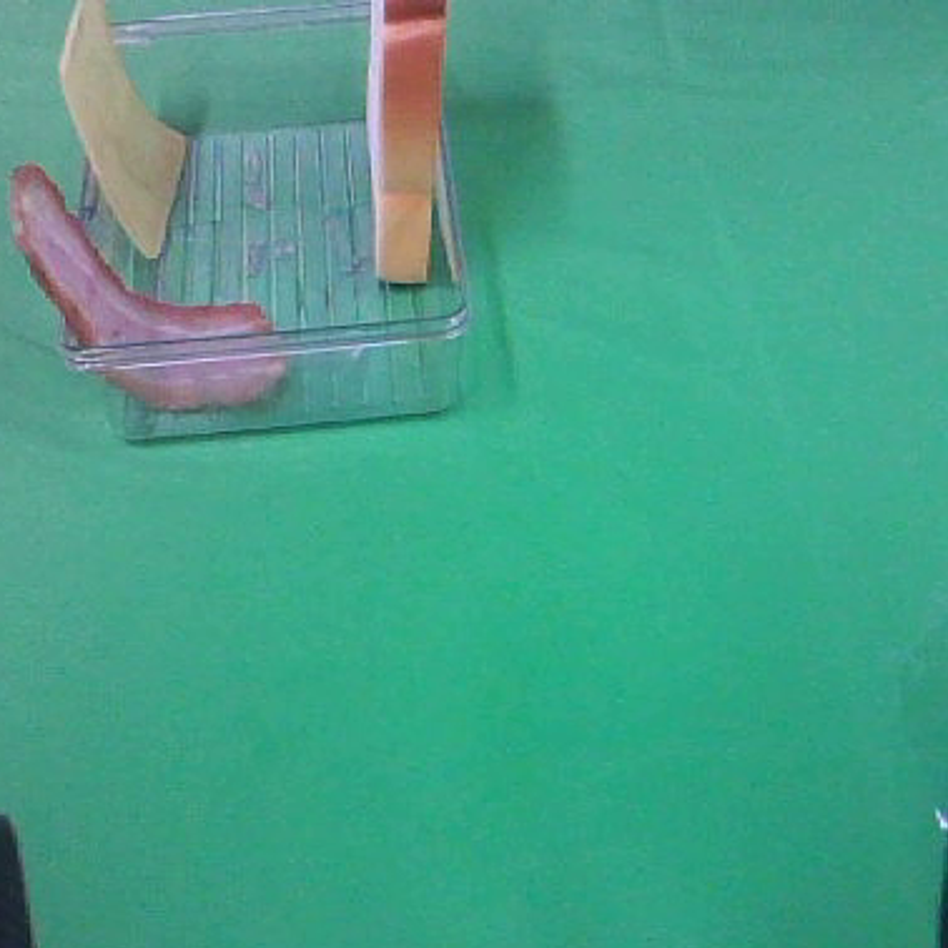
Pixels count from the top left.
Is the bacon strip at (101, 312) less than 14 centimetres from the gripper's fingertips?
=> No
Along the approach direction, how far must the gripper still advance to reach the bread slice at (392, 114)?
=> It's 34.6 centimetres.
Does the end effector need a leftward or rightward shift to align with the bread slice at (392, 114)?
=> Should be left.
